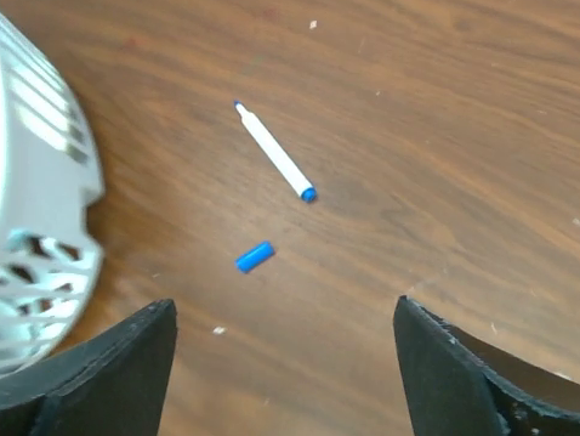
### Suppose two grippers wait at opposite side edges of the image. Which one, left or right, has the shorter reach to the basket near (12, 283)?
left

### Suppose the left side of the image were blacked out. Would the part of the basket near (12, 283) be hidden?
yes

